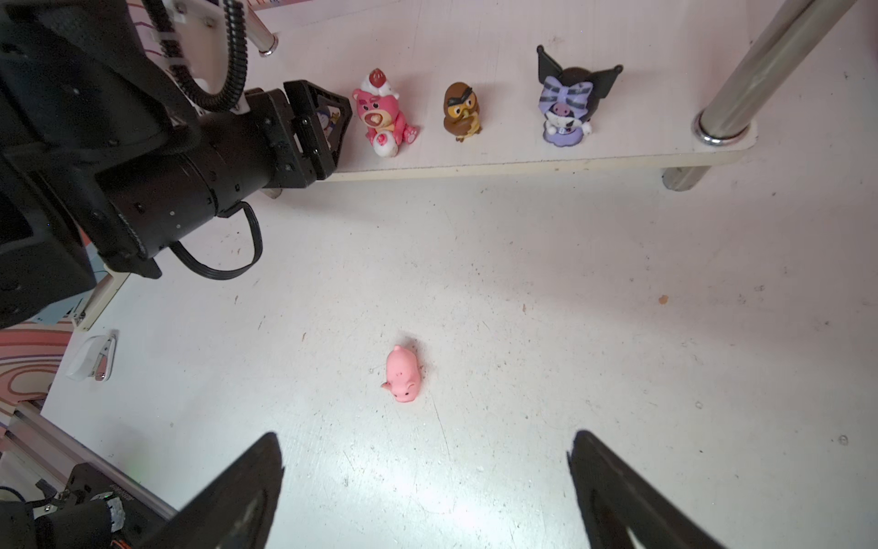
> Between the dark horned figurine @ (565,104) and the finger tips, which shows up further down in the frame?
the finger tips
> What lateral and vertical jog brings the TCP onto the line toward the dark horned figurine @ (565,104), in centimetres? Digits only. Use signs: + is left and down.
[-9.3, -9.1]
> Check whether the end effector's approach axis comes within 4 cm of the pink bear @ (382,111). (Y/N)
N
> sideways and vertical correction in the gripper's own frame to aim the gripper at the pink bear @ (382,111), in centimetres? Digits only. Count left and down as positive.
[+3.8, -8.6]
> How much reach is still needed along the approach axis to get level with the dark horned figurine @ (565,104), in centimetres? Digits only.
17.0
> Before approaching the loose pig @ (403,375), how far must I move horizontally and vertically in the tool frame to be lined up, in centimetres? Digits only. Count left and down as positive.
[+2.1, +12.1]
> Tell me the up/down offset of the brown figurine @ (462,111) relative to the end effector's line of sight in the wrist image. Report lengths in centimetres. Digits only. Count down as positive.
-8.7
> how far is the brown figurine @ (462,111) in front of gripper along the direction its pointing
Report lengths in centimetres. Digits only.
21.7
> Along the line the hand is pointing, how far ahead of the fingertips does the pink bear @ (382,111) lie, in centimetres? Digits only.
23.3
